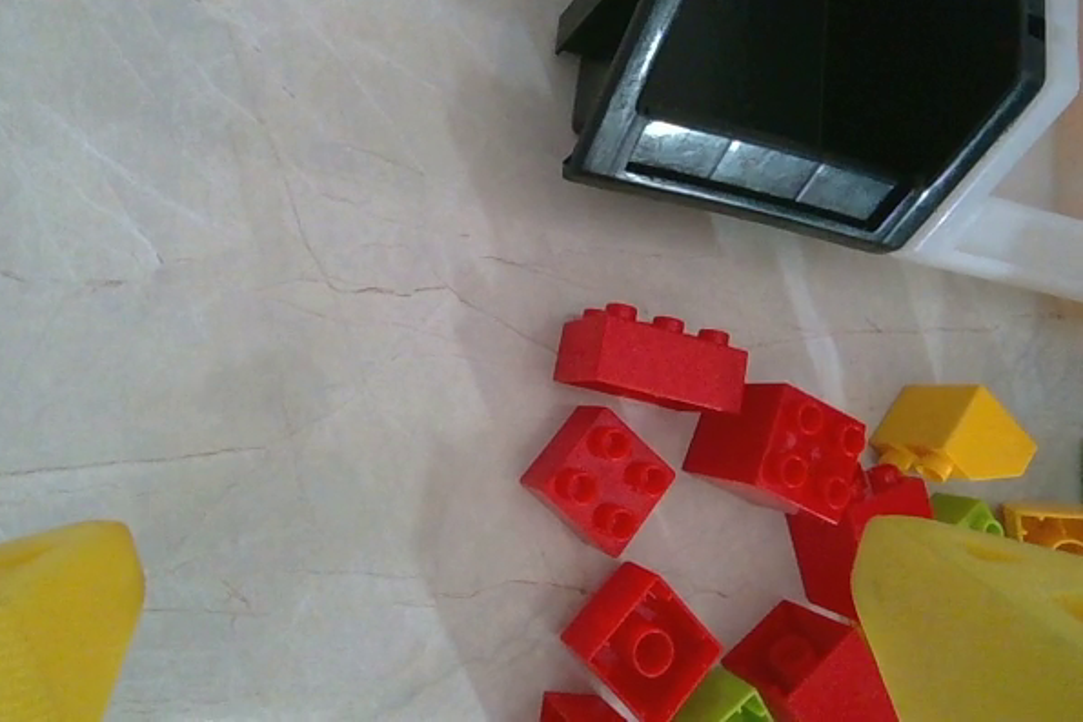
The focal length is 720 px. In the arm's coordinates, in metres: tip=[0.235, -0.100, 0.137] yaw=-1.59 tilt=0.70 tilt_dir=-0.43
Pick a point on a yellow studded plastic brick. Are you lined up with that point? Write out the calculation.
Yellow studded plastic brick: pixel (943, 431)
Going straight down, the gripper lands at: (358, 481)
Gap right in the image ≈ 0.188 m
Gap up in the image ≈ 0.013 m
Image right, in the arm's axes = (cos(yaw), sin(yaw)) = (cos(-1.59), sin(-1.59)) = (-0.019, -1.000)
Image up, in the arm's axes = (-sin(yaw), cos(yaw)) = (1.000, -0.019)
Move = gap right × image right + gap up × image up = 0.188 × (-0.019, -1.000) + 0.013 × (1.000, -0.019) = (0.009, -0.188) m
Goal = tip + move = (0.235, -0.100) + (0.009, -0.188) = (0.244, -0.288) m
Distance to move = √(0.009² + (-0.188)²) = 0.188 m
Lined up (within 0.02 m)? 0.188 ≥ 0.02, so no
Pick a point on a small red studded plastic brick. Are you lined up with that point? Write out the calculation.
Small red studded plastic brick: pixel (599, 477)
Going straight down, the gripper lands at: (358, 481)
Gap right in the image ≈ 0.067 m
Gap up in the image ≈ 0.001 m
Image right, in the arm's axes = (cos(yaw), sin(yaw)) = (cos(-1.59), sin(-1.59)) = (-0.019, -1.000)
Image up, in the arm's axes = (-sin(yaw), cos(yaw)) = (1.000, -0.019)
Move = gap right × image right + gap up × image up = 0.067 × (-0.019, -1.000) + 0.001 × (1.000, -0.019) = (0.000, -0.067) m
Goal = tip + move = (0.235, -0.100) + (0.000, -0.067) = (0.235, -0.167) m
Distance to move = √(0.000² + (-0.067)²) = 0.067 m
Lined up (within 0.02 m)? 0.067 ≥ 0.02, so no
